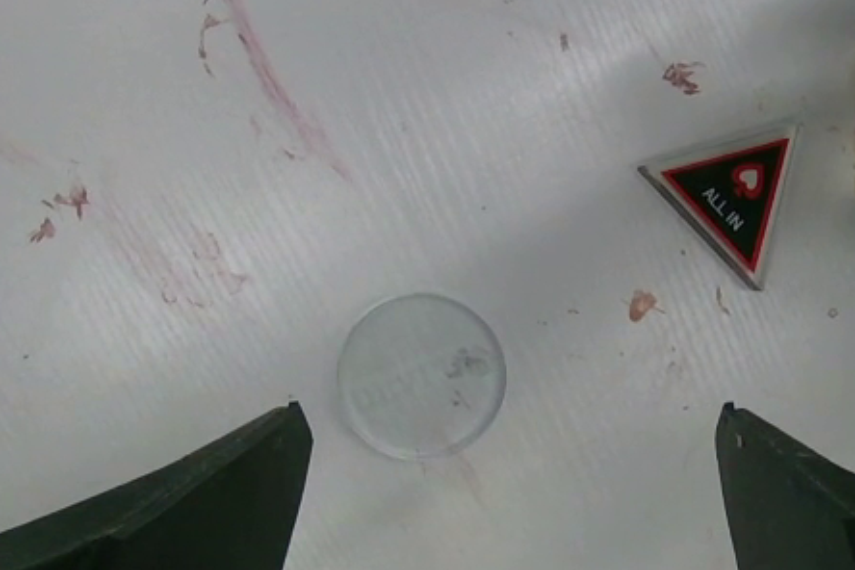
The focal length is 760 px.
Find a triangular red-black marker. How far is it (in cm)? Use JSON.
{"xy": [728, 193], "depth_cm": 29.9}
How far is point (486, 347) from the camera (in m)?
0.291
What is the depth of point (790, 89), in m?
0.307
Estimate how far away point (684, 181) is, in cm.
29.6
